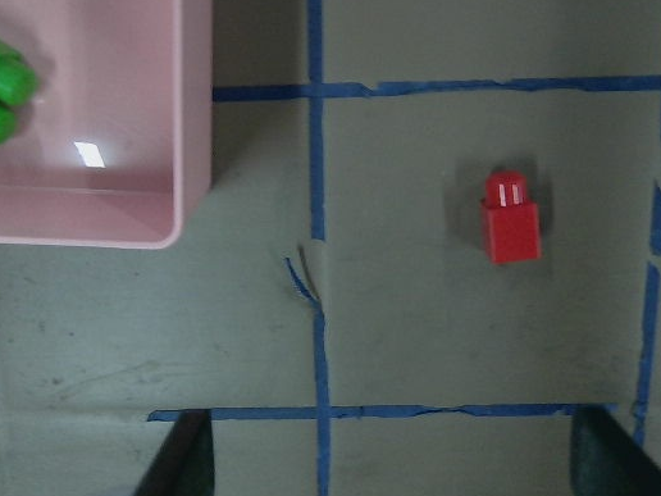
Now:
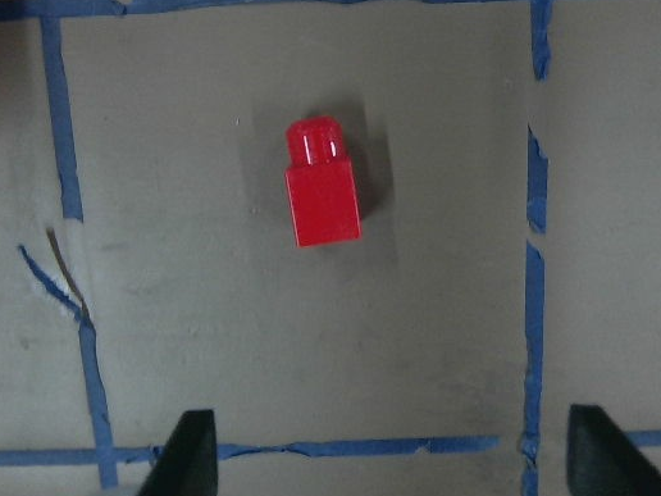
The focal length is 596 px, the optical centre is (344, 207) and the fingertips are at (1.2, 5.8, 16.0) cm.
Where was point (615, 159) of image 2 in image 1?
out of view
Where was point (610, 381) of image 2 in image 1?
out of view
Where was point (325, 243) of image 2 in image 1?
[514, 262]
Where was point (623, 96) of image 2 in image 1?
out of view
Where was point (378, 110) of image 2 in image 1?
[546, 166]
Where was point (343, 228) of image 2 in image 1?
[527, 252]
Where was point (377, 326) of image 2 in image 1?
[534, 320]
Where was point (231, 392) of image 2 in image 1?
[421, 367]
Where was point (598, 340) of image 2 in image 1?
out of view
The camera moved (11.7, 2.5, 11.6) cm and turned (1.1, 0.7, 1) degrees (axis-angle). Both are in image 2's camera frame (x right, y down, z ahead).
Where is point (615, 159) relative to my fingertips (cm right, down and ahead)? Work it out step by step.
In image 1: out of view, so can't triangulate
Depth by eye ≈ 30.0 cm
Right of the camera = (x − centre x) × depth ÷ focal length = (615 − 344) × 30.0 ÷ 596 = 13.6 cm
Down from the camera = (y − centre y) × depth ÷ focal length = (159 − 207) × 30.0 ÷ 596 = -2.4 cm
Offset = (right, down, depth) − fingertips = (13.6, -2.4, 30.0) − (1.2, 5.8, 16.0) = (12.4, -8.2, 14.0) cm
Would the fingertips close on that exact spot? no
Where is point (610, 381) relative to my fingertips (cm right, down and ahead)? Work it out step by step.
In image 1: out of view, so can't triangulate
Depth by eye ≈ 32.5 cm
Right of the camera = (x − centre x) × depth ÷ focal length = (610 − 344) × 32.5 ÷ 596 = 14.5 cm
Down from the camera = (y − centre y) × depth ÷ focal length = (381 − 207) × 32.5 ÷ 596 = 9.5 cm
Offset = (right, down, depth) − fingertips = (14.5, 9.5, 32.5) − (1.2, 5.8, 16.0) = (13.3, 3.7, 16.5) cm
Would the fingertips close on that exact spot? no
